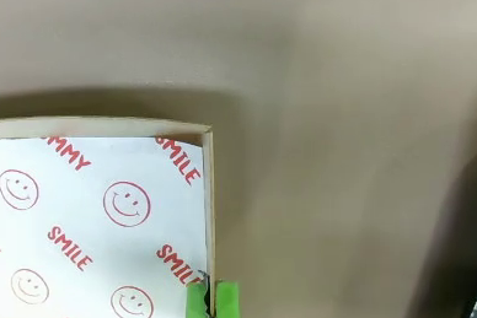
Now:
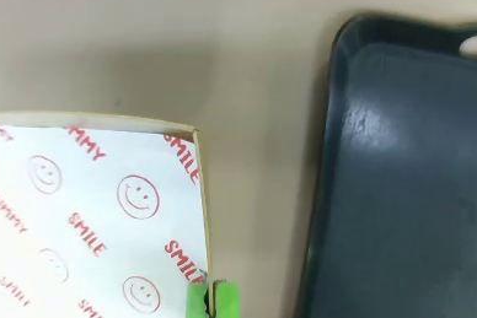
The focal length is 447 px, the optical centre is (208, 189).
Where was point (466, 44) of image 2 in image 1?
out of view
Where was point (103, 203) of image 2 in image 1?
moved
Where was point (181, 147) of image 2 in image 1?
moved
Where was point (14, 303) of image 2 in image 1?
moved
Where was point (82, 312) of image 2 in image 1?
moved
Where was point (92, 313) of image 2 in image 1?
moved
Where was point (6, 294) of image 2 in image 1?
moved
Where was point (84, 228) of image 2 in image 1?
moved
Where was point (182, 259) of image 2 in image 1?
moved
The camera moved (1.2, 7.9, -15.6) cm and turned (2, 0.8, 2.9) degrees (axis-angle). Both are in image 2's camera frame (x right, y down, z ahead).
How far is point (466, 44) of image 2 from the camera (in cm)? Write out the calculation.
Match in image 1: out of view, so can't triangulate
Depth ≈ 28.0 cm
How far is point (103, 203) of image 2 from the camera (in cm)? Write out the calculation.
Match in image 1: it moved, so can't triangulate
Depth ≈ 15.2 cm
